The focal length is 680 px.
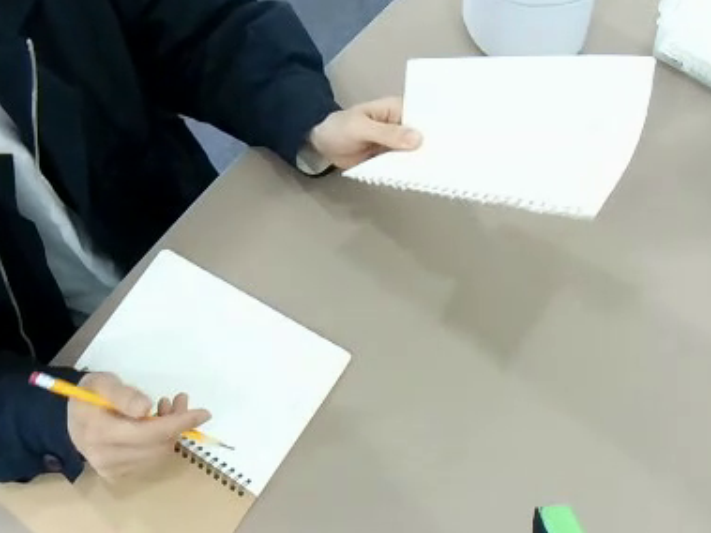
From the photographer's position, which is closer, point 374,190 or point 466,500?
point 466,500

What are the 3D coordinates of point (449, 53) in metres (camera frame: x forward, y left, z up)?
(0.711, -0.104, 0.231)

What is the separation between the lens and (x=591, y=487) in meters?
0.50

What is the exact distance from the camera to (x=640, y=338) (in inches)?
21.93

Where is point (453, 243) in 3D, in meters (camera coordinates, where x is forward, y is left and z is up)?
(0.608, -0.088, 0.022)

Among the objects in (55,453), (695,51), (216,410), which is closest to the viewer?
(55,453)

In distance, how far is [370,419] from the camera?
54.1cm

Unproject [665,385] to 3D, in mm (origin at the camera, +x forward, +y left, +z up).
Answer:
(537, -268, -96)

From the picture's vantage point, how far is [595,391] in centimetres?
54.0

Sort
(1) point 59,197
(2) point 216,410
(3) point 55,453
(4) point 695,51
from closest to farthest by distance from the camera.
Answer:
(3) point 55,453 → (2) point 216,410 → (1) point 59,197 → (4) point 695,51

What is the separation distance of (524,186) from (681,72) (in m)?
0.37

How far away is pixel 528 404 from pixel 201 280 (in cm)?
30.7

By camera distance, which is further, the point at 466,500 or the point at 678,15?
the point at 678,15

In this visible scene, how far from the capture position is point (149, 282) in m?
0.61

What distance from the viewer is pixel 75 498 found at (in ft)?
1.71

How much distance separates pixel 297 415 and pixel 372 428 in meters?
0.06

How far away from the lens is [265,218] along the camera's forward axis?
2.073 feet

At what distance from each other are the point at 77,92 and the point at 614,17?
0.59 metres

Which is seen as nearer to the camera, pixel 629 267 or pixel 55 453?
pixel 55 453

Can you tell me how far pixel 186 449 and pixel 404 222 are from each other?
0.914 ft

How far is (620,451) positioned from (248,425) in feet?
1.01

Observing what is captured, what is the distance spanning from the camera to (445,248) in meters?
0.61

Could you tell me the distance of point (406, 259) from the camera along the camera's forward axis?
604mm
